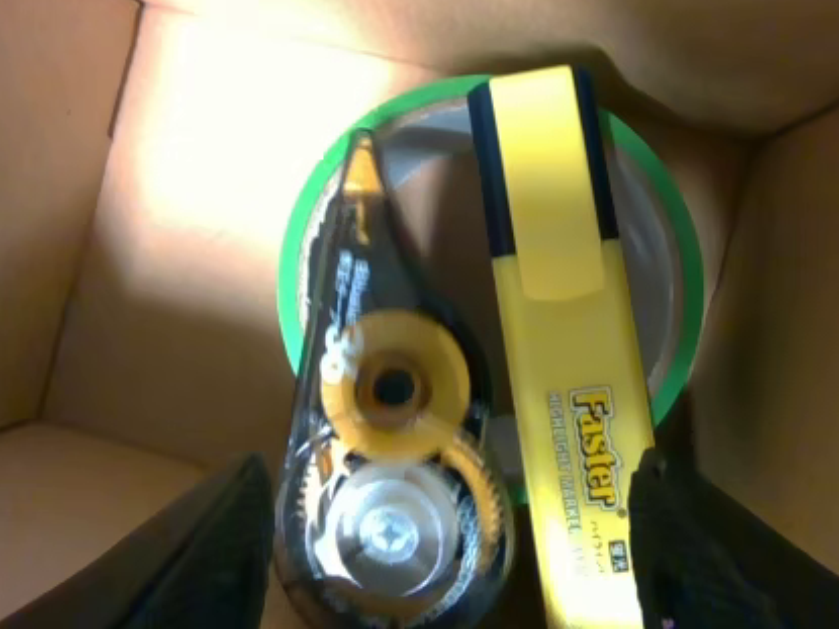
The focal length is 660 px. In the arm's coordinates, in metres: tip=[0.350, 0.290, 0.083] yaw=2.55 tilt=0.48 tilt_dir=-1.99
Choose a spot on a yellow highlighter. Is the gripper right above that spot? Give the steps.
Yellow highlighter: at (585, 427)
Spot straight below the gripper: (460, 454)
Offset right in the image ≈ 0.023 m
Offset up in the image ≈ 0.006 m
Image right, in the arm's axes = (cos(yaw), sin(yaw)) = (cos(2.55), sin(2.55)) = (-0.830, 0.558)
Image up, in the arm's axes = (-sin(yaw), cos(yaw)) = (-0.558, -0.830)
Move = offset right · image right + offset up · image up = 0.023 · (-0.830, 0.558) + 0.006 · (-0.558, -0.830) = (-0.022, 0.008) m
Target = tip + move = (0.350, 0.290) + (-0.022, 0.008) = (0.328, 0.298) m
Length of the move = √((-0.022)² + 0.008²) = 0.023 m
Lined up (within 0.02 m)? 0.023 ≥ 0.02, so no
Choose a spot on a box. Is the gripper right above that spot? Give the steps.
Box: at (96, 69)
Spot straight below the gripper: (460, 454)
Offset right in the image ≈ -0.106 m
Offset up in the image ≈ 0.091 m
Image right, in the arm's axes = (cos(yaw), sin(yaw)) = (cos(2.55), sin(2.55)) = (-0.830, 0.558)
Image up, in the arm's axes = (-sin(yaw), cos(yaw)) = (-0.558, -0.830)
Move = offset right · image right + offset up · image up = -0.106 · (-0.830, 0.558) + 0.091 · (-0.558, -0.830) = (0.037, -0.135) m
Target = tip + move = (0.350, 0.290) + (0.037, -0.135) = (0.387, 0.155) m
Length of the move = √(0.037² + (-0.135)²) = 0.140 m
Lined up (within 0.02 m)? 0.140 ≥ 0.02, so no
